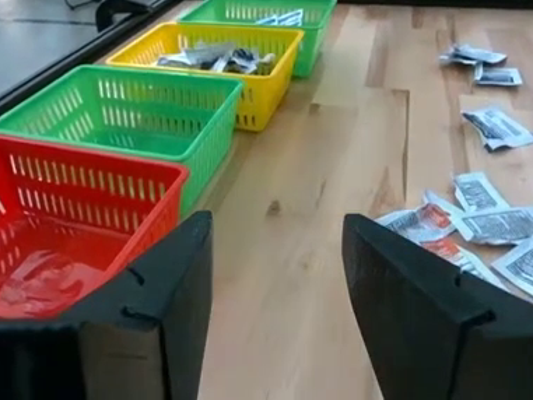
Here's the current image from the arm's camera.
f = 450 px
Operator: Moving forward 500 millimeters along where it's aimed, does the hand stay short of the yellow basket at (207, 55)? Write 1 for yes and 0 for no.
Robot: 0
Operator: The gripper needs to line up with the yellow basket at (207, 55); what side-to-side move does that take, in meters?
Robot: left 0.044 meters
